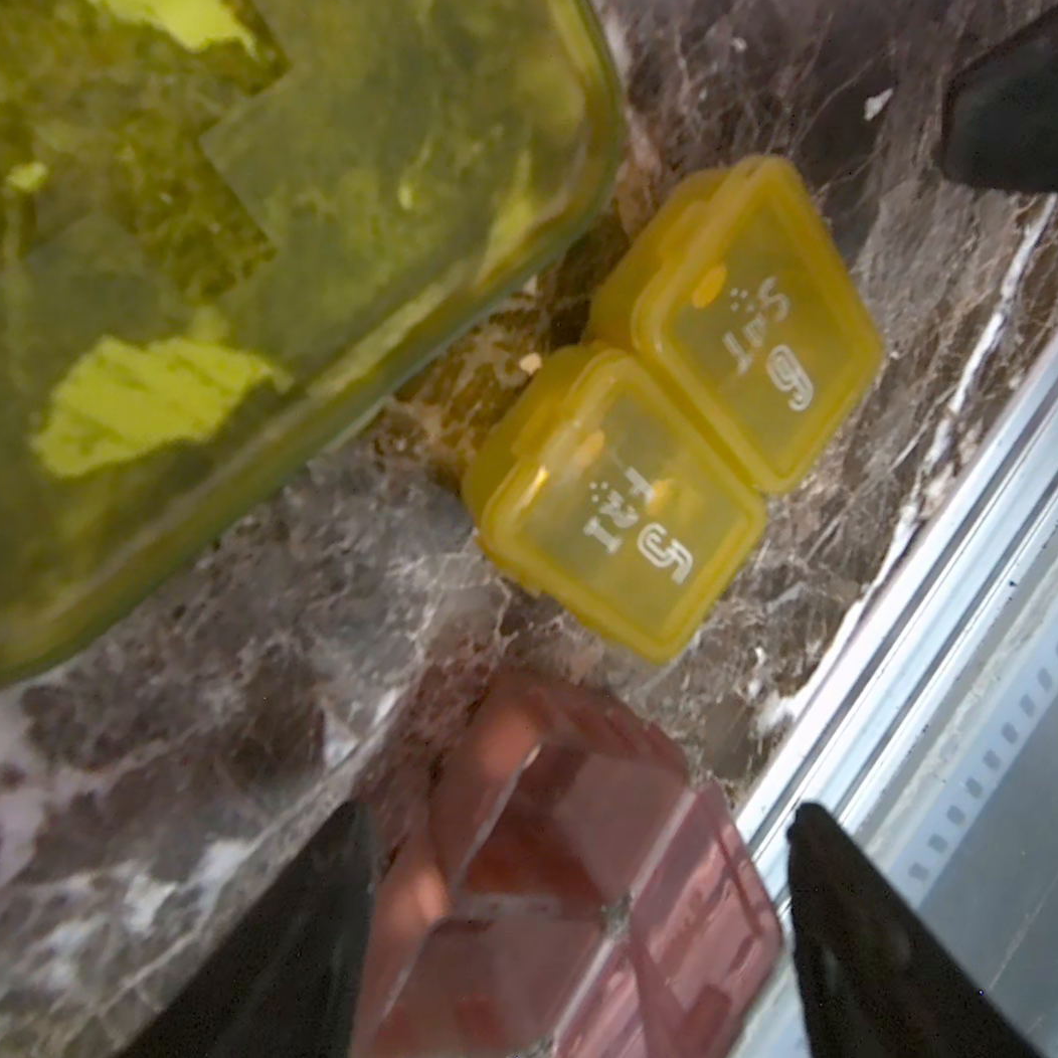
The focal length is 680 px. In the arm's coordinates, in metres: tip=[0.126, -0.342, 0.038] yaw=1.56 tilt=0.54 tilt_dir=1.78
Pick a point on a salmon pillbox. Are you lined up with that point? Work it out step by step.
Salmon pillbox: pixel (566, 899)
Going straight down, the gripper lands at: (523, 752)
Gap right in the picture ≈ 0.002 m
Gap up in the picture ≈ -0.024 m
Picture right, in the arm's axes = (cos(yaw), sin(yaw)) = (cos(1.56), sin(1.56)) = (0.011, 1.000)
Picture up, in the arm's axes = (-sin(yaw), cos(yaw)) = (-1.000, 0.011)
Move = gap right × picture right + gap up × picture up = 0.002 × (0.011, 1.000) + (-0.024) × (-1.000, 0.011) = (0.024, 0.002) m
Target = tip + move = (0.126, -0.342) + (0.024, 0.002) = (0.150, -0.340) m
Length of the move = √(0.024² + 0.002²) = 0.024 m
Lined up (within 0.02 m)? 0.024 ≥ 0.02, so no
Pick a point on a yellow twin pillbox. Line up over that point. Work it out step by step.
Yellow twin pillbox: pixel (669, 408)
Going straight down, the gripper lands at: (523, 752)
Gap right in the picture ≈ 0.015 m
Gap up in the picture ≈ 0.055 m
Picture right, in the arm's axes = (cos(yaw), sin(yaw)) = (cos(1.56), sin(1.56)) = (0.011, 1.000)
Picture up, in the arm's axes = (-sin(yaw), cos(yaw)) = (-1.000, 0.011)
Move = gap right × picture right + gap up × picture up = 0.015 × (0.011, 1.000) + 0.055 × (-1.000, 0.011) = (-0.055, 0.016) m
Target = tip + move = (0.126, -0.342) + (-0.055, 0.016) = (0.071, -0.326) m
Length of the move = √((-0.055)² + 0.016²) = 0.057 m
Lined up before moving (within 0.02 m)? 0.057 ≥ 0.02, so no
